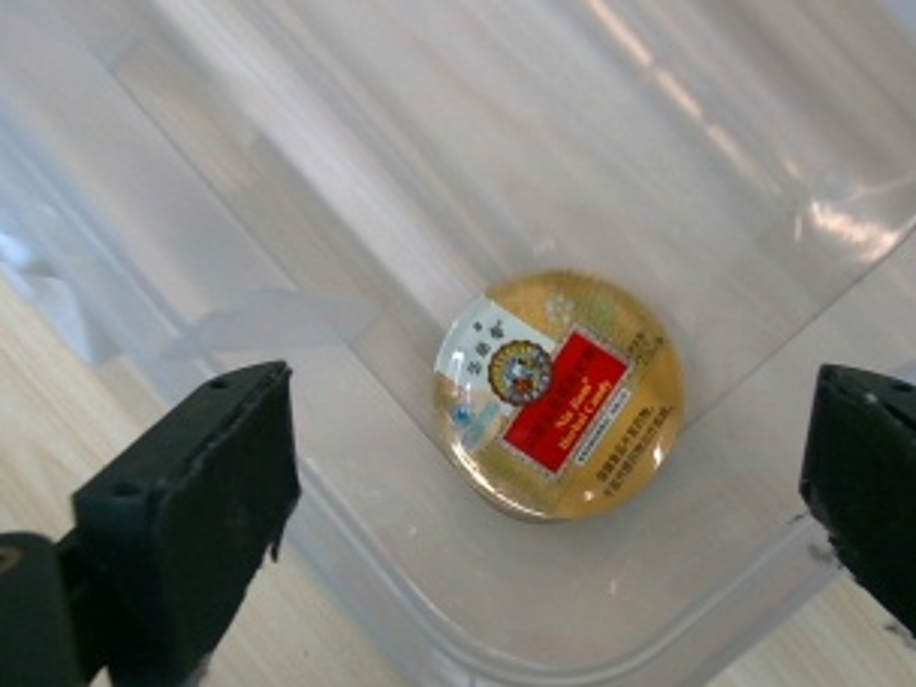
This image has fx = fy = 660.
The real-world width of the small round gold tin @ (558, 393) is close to 6.7 centimetres.
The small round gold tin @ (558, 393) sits 17.9 centimetres from the camera.
